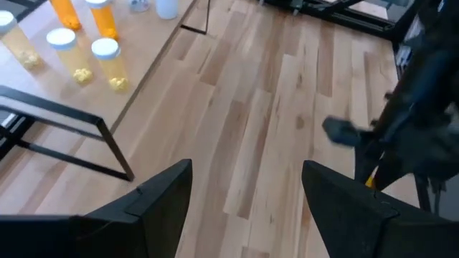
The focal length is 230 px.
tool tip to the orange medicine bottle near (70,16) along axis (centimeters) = 25
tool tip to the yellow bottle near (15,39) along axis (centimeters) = 18
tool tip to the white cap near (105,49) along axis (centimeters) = 16
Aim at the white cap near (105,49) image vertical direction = up
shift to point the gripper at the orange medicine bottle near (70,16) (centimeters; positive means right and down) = [-23, -10]
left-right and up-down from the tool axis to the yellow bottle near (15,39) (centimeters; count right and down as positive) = [-25, -6]
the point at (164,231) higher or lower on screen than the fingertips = lower
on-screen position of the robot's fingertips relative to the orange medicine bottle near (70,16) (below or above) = below
